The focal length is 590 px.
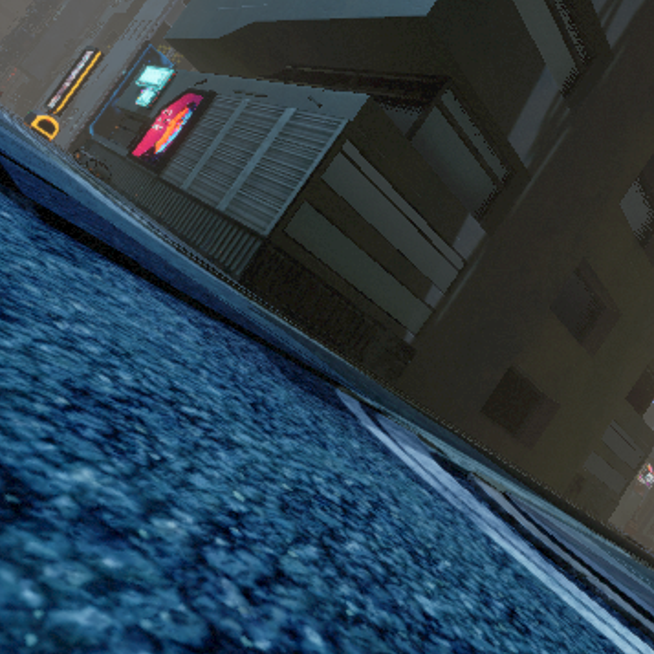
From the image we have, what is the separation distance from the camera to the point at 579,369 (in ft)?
49.2

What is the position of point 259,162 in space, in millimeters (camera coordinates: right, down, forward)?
(-1087, -2811, 10329)

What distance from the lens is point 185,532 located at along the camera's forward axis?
2.58 feet

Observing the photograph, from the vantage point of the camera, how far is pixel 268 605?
0.73m

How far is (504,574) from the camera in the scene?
1.72m

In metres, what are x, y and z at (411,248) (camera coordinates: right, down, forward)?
(1.59, -1.42, 10.59)

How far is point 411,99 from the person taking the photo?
10711 mm

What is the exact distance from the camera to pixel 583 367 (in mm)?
15059

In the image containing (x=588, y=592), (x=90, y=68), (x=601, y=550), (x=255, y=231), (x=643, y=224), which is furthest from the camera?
(x=90, y=68)

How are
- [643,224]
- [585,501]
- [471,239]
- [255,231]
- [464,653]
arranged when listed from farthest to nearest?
1. [585,501]
2. [643,224]
3. [471,239]
4. [255,231]
5. [464,653]

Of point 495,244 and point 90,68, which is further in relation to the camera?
point 90,68

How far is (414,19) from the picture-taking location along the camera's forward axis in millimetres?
9281

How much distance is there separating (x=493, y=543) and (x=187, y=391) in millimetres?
1316

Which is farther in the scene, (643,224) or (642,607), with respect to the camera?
(643,224)

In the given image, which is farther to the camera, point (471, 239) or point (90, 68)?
point (90, 68)

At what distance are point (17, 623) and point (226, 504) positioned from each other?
1.56ft

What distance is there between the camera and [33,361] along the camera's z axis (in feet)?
3.41

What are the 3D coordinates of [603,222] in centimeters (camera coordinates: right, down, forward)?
(659, -246, 1322)

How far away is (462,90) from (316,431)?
383 inches

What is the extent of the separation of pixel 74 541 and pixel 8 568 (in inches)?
3.7

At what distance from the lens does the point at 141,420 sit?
109 cm

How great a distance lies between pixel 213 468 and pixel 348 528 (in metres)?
0.33

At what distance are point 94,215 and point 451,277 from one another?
7936 millimetres
